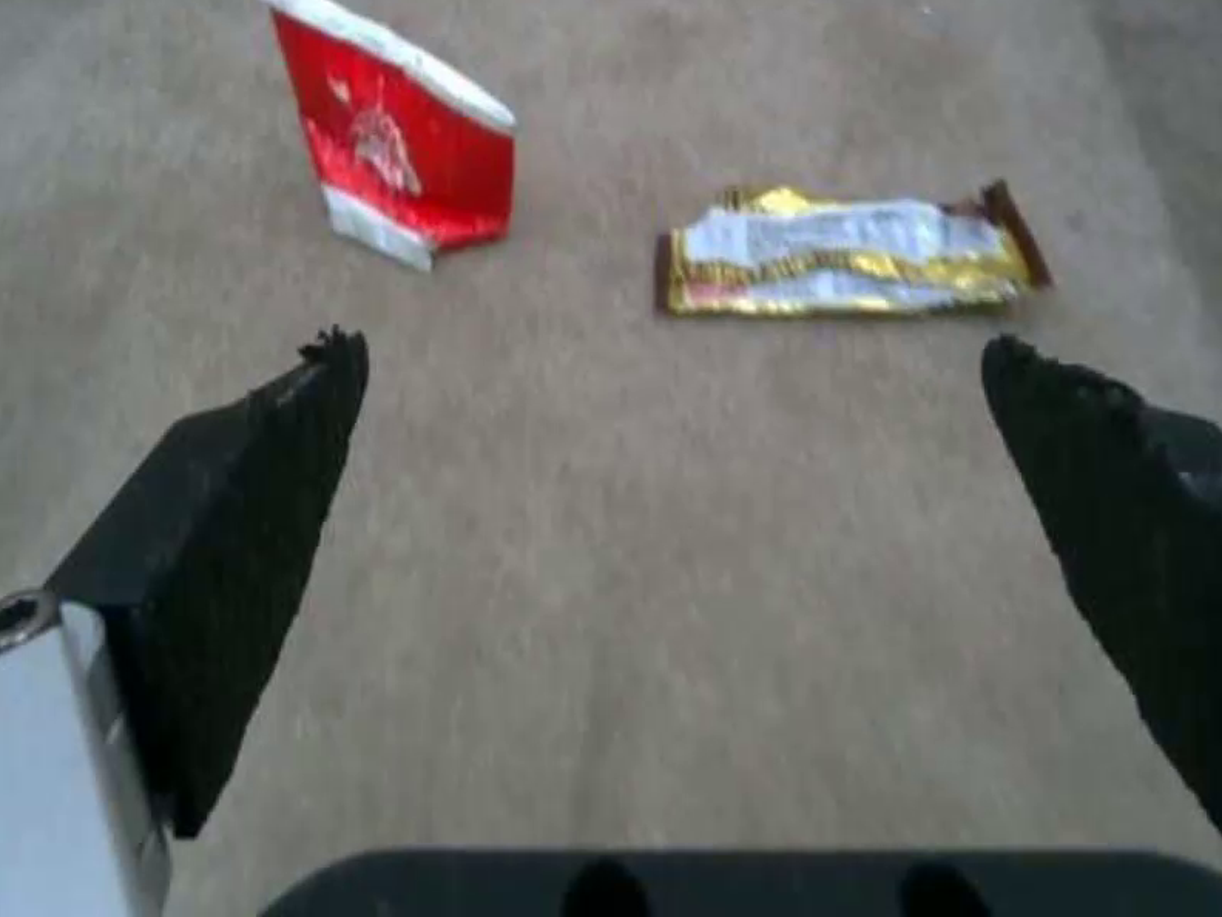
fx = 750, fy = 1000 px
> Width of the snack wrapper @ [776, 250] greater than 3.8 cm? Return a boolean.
True
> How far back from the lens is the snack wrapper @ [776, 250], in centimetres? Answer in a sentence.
From where the picture was taken, the snack wrapper @ [776, 250] is about 41.3 cm away.
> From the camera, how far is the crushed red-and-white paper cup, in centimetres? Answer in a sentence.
The crushed red-and-white paper cup appears at a camera distance of 40.1 cm.
